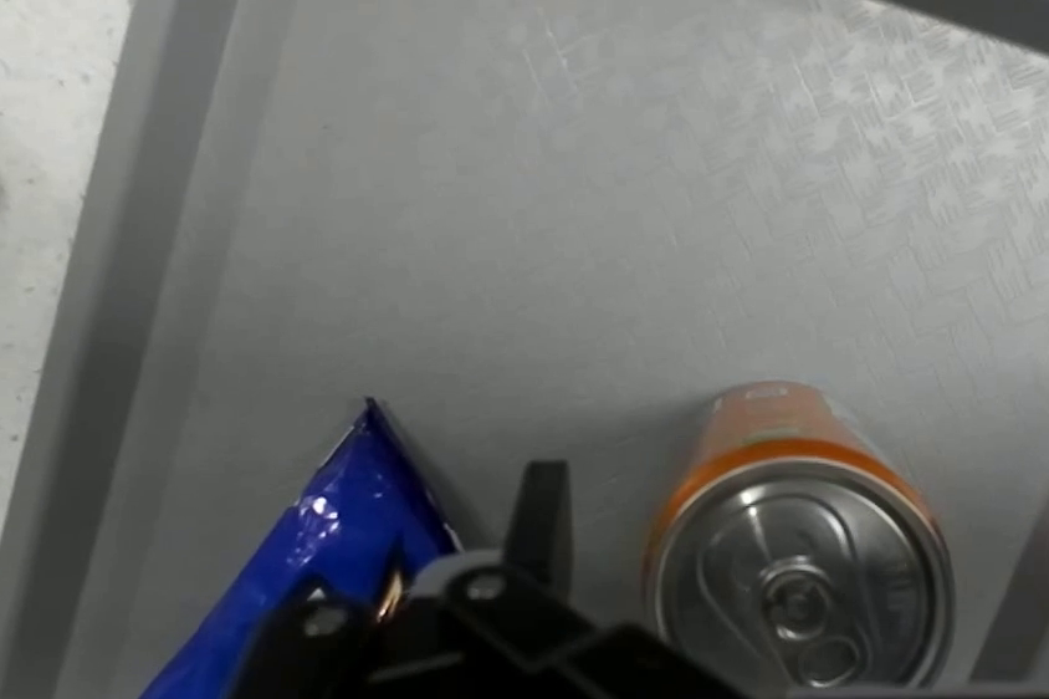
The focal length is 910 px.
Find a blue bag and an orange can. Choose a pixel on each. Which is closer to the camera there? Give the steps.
Blue bag: pixel (363, 514), depth ≈ 25.0 cm
Orange can: pixel (793, 560), depth ≈ 15.9 cm
Comparison: 15.9 < 25.0
Closer: orange can
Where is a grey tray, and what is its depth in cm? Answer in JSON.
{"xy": [517, 190], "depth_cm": 26.0}
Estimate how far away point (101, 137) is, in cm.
25.7
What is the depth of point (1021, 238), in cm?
24.7
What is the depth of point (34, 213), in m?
0.281
